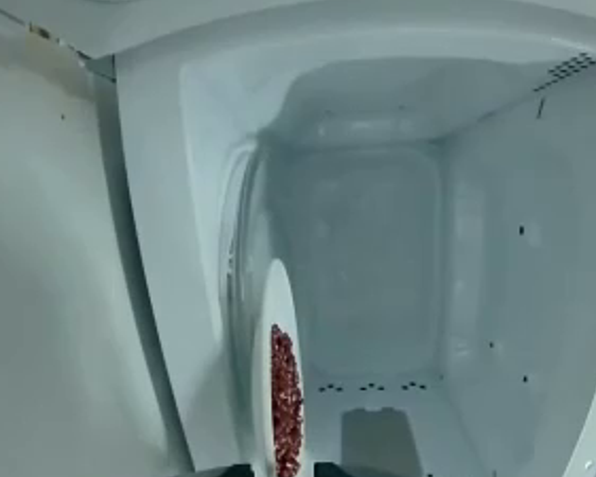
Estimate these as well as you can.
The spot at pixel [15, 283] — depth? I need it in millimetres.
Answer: It's roughly 76 millimetres from the lens.
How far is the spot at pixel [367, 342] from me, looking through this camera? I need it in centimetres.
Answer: Looks like 36.9 centimetres.
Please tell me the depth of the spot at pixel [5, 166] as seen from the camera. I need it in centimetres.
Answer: The spot at pixel [5, 166] sits about 7.7 centimetres away.
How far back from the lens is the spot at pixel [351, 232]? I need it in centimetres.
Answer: Close to 36.8 centimetres.
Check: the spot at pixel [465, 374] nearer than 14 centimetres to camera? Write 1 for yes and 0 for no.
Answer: 0
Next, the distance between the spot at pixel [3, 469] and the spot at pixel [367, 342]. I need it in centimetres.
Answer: Approximately 36.4 centimetres.
